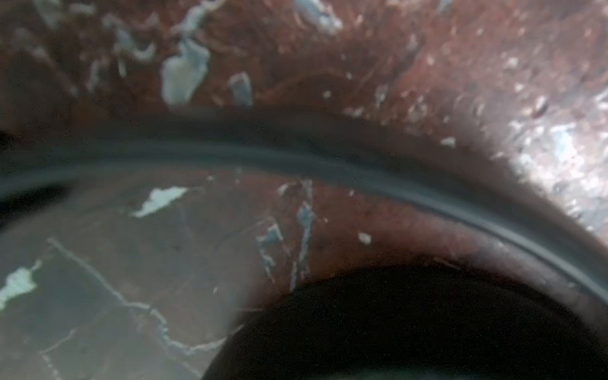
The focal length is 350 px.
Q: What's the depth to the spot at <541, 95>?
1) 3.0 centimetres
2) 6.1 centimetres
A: 2
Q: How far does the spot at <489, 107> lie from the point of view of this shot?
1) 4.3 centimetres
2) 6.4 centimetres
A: 2
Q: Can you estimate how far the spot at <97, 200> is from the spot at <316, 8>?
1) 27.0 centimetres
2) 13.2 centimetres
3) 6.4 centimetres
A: 3
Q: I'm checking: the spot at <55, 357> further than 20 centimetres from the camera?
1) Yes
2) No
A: 2
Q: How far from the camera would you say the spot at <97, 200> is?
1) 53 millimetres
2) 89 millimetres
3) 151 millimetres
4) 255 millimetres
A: 2
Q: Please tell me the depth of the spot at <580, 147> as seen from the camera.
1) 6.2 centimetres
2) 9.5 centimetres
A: 1
